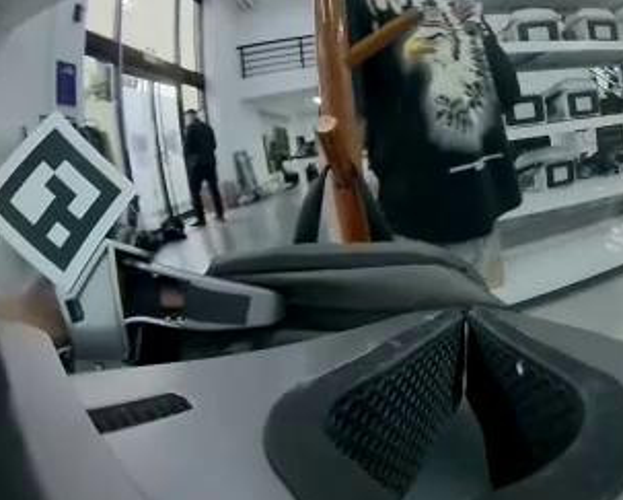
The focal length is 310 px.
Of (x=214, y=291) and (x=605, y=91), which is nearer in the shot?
(x=214, y=291)

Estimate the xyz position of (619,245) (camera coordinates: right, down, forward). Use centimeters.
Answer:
(180.7, 10.8, 128.7)

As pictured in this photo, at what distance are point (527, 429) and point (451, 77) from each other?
0.599m

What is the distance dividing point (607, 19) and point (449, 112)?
62.67 inches

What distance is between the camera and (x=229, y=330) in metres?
0.212

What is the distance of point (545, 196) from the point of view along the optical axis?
1.243 metres

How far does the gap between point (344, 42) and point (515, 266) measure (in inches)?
70.04

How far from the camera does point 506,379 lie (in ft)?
0.256

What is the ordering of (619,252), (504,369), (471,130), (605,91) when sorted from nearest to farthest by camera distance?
(504,369)
(471,130)
(605,91)
(619,252)

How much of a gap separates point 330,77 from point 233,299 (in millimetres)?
197

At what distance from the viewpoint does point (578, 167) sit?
50.11 inches

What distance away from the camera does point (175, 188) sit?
546.8 centimetres

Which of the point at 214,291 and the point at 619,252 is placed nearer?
the point at 214,291

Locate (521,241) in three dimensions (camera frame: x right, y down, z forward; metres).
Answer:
(1.384, 0.011, 1.807)

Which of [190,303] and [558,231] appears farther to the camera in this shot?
[558,231]

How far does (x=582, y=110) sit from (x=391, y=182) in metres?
1.429

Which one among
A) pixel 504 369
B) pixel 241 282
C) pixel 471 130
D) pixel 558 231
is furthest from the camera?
pixel 558 231

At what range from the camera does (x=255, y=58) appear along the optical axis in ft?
19.460

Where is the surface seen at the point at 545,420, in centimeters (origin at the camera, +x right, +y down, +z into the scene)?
(5.1, 4.7, 6.2)

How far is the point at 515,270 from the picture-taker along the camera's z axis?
1537mm

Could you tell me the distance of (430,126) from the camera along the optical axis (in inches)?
20.39

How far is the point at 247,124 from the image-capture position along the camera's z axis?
6187mm

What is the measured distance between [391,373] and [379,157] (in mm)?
570
